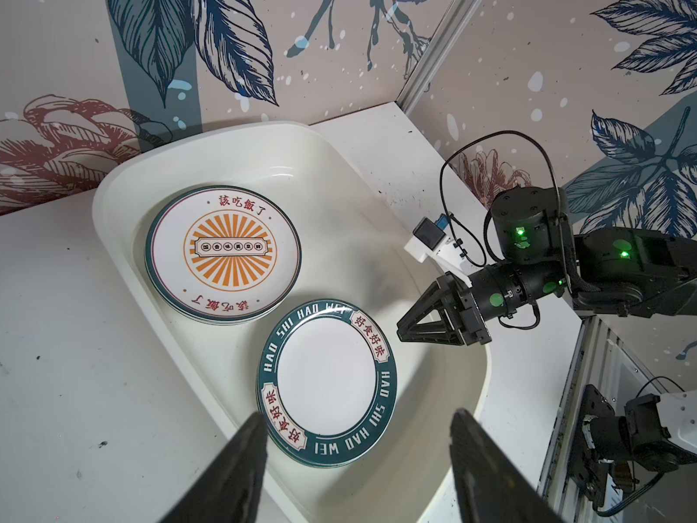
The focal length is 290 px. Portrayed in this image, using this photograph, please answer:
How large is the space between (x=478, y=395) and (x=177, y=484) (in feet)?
1.142

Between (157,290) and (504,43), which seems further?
(504,43)

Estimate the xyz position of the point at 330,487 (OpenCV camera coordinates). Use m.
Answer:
(-0.020, 0.247, 0.349)

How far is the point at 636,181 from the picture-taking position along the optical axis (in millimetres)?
557

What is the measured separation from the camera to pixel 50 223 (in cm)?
34.9

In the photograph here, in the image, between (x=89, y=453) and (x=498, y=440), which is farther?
(x=498, y=440)

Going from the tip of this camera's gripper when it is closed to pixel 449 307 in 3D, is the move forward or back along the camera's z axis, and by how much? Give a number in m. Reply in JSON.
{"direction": "forward", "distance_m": 0.255}

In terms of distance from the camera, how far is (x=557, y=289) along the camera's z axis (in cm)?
32.9

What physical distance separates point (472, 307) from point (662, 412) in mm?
377

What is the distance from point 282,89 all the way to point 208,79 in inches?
5.39

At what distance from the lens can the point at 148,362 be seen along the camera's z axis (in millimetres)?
330

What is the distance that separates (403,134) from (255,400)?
0.638 m

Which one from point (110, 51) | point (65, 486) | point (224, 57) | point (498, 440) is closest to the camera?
point (65, 486)

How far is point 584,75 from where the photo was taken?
1.771ft

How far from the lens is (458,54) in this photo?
679 millimetres

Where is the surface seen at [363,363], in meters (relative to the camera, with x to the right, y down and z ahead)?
(0.021, 0.134, 0.417)

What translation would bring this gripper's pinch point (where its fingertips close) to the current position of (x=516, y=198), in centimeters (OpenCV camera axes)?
(17.8, -11.2, 21.4)

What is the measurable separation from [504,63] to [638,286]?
1.820 feet

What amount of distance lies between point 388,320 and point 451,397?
13.5 centimetres

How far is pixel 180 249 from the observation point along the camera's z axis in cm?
36.7

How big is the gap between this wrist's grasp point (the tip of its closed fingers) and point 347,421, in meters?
0.314

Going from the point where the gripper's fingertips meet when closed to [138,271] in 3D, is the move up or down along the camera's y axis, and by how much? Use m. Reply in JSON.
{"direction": "up", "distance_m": 0.039}

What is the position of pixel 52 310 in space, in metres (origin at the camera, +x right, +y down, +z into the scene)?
(-0.307, 0.047, 0.317)

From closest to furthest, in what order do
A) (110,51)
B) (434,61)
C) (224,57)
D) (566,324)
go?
(110,51) → (224,57) → (566,324) → (434,61)

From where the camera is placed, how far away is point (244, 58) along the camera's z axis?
0.411 metres

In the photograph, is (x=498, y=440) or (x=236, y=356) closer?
(x=236, y=356)

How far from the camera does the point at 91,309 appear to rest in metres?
0.330
